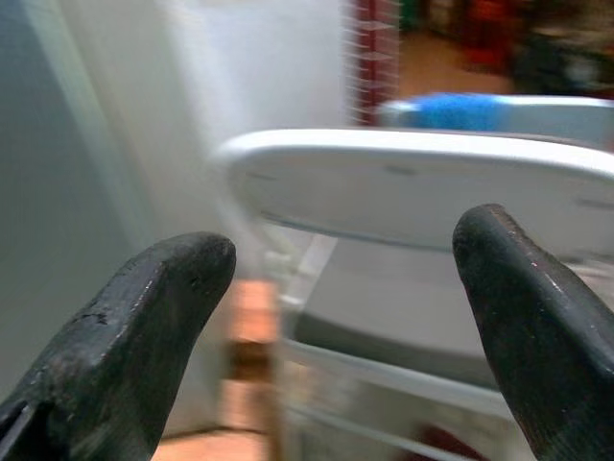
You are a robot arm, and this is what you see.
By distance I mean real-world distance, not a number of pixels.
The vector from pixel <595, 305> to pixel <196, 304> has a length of 0.074 m.
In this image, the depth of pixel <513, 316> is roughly 0.073 m.
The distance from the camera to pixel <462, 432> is 0.837 m.
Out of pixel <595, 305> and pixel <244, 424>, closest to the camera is pixel <595, 305>.
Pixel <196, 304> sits 0.084 m from the camera.
